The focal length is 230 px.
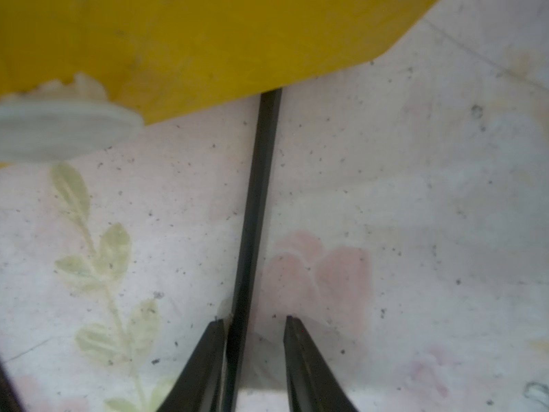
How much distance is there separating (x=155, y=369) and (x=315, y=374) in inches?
2.96

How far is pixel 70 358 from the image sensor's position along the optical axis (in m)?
0.097

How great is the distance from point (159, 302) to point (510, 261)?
14.5 cm

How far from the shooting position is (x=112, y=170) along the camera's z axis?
0.088m

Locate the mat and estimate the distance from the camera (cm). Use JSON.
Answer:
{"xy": [425, 214], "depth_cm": 9.8}

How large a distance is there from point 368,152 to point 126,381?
0.458 ft

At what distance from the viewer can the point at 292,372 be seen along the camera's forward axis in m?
0.068

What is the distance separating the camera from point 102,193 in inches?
3.50

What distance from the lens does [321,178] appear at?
9.4 centimetres

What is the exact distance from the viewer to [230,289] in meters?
0.097

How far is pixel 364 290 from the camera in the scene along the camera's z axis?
0.101 m

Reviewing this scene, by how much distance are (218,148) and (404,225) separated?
7.9 centimetres

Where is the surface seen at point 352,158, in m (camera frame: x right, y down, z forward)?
(0.030, -0.018, 0.094)

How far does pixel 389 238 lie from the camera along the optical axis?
3.88 inches

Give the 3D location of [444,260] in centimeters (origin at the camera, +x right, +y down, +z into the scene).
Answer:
(6.8, 2.0, 10.1)
